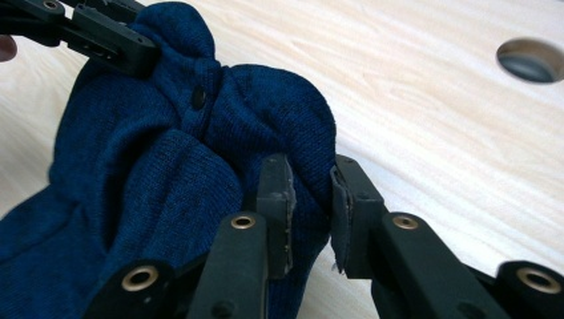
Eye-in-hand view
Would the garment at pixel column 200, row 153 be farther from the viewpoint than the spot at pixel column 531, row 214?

nope

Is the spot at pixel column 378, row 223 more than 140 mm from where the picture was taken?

nope

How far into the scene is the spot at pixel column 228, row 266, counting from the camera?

55 mm

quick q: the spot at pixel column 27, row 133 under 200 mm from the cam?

nope

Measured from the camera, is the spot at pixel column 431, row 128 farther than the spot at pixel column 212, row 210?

yep

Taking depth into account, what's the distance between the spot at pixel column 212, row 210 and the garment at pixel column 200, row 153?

21 mm

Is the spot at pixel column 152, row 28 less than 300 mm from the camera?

yep

